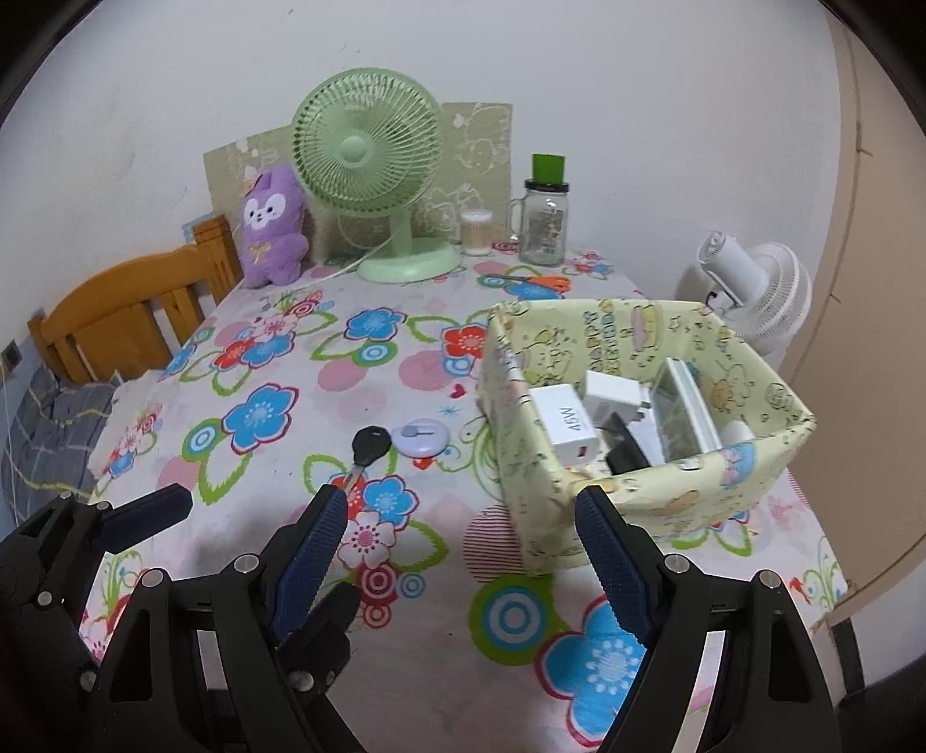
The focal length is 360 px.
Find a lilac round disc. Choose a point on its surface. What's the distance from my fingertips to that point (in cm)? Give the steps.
Where the fingertips would meet: pixel (463, 494), depth ≈ 12.9 cm
Lilac round disc: pixel (419, 437), depth ≈ 27.2 cm
Forward = object depth - fingertip depth = 27.2 - 12.9 = 14.3 cm
Right of the fingertips ≈ -3.2 cm
Down from the fingertips ≈ -0.5 cm
Distance = √(forward² + right² + down²) = √(14.3² + (-3.2)² + (-0.5)²) = 14.7 cm
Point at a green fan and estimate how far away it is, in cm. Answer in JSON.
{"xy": [370, 155], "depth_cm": 34.8}
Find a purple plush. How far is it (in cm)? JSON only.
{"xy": [272, 226], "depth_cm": 48.9}
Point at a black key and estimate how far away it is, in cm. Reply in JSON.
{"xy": [370, 446], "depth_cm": 27.1}
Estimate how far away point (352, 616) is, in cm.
10.3
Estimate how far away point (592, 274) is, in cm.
52.4
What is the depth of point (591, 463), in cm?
23.2
